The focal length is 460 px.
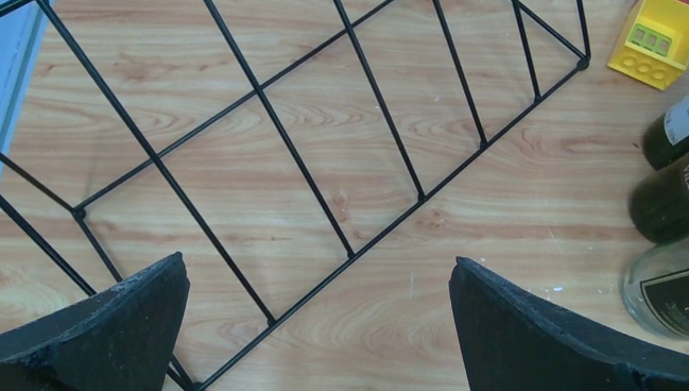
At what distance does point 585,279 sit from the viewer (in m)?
0.421

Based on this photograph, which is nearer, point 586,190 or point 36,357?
point 36,357

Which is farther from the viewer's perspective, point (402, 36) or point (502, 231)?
point (402, 36)

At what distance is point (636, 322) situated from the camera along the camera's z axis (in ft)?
1.343

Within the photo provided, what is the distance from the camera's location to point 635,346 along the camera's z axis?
0.273 ft

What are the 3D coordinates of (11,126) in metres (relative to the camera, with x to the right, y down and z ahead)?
(-0.336, -0.069, 0.444)

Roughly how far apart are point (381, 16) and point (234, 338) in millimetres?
379

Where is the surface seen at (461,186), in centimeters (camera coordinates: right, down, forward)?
(11.2, -0.8, 44.9)

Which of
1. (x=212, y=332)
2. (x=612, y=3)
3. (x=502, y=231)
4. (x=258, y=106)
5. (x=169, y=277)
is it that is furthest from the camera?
(x=612, y=3)

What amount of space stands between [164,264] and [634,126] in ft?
1.687

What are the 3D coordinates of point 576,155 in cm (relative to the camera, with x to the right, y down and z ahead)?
(23.3, -4.0, 47.2)

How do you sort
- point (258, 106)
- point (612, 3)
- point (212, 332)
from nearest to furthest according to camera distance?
point (212, 332) < point (258, 106) < point (612, 3)

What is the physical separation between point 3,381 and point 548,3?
0.621 metres

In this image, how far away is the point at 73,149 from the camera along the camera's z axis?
0.433 m

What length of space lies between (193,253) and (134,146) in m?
0.128

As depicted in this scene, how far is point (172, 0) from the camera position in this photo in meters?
0.514

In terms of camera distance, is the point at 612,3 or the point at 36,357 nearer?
the point at 36,357

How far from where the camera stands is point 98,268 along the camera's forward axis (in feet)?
1.279

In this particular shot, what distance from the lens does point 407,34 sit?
1.700 ft

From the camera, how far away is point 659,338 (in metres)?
0.402

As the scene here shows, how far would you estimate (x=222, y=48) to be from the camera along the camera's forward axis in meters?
0.492

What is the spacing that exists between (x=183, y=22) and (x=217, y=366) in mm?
364

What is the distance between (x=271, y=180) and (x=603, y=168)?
1.083ft
